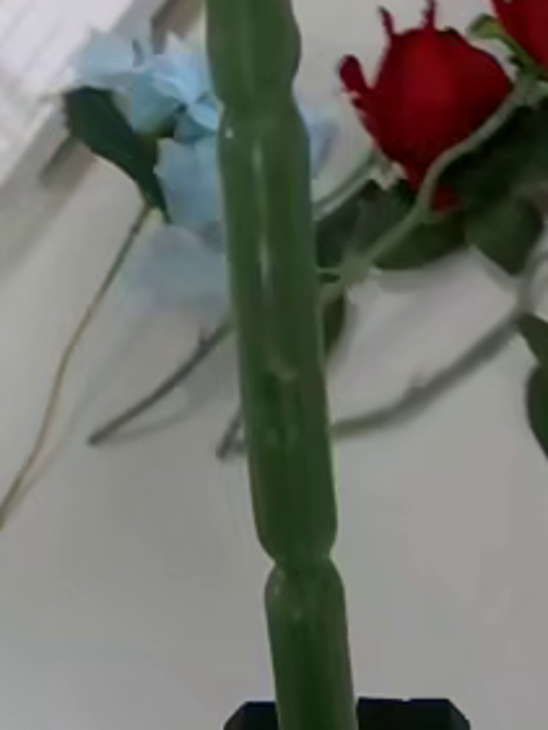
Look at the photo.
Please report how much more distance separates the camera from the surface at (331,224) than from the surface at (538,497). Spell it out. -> nine centimetres
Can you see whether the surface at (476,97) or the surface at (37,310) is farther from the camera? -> the surface at (37,310)
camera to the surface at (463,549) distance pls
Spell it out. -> forty-three centimetres
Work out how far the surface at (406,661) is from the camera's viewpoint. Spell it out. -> forty-three centimetres
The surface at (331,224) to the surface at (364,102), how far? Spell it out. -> seven centimetres
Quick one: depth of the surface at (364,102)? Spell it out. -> forty-five centimetres
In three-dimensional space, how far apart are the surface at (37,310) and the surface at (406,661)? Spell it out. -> thirty-five centimetres
